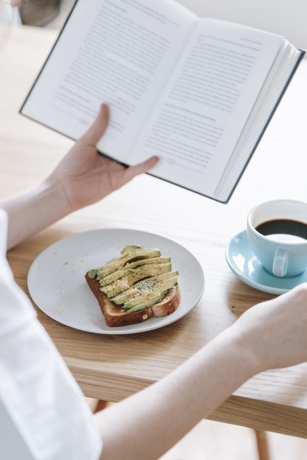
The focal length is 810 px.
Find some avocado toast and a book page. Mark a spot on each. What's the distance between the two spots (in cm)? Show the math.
Avocado toast: pixel (135, 286), depth ≈ 99.4 cm
Book page: pixel (207, 103), depth ≈ 111.5 cm
Difference in the image plane ≈ 26.3 cm
Depth difference = 111.5 - 99.4 = 12.1 cm
Distance = sqrt(difference in the image plane^2 + depth difference^2) = sqrt(26.3^2 + 12.1^2) = 28.9 cm
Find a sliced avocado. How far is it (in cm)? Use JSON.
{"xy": [129, 268], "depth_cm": 101.3}
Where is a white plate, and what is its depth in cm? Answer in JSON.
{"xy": [93, 253], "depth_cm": 109.3}
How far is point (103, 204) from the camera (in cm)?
123.5
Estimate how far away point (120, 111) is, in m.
1.184
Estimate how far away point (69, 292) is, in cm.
102.3
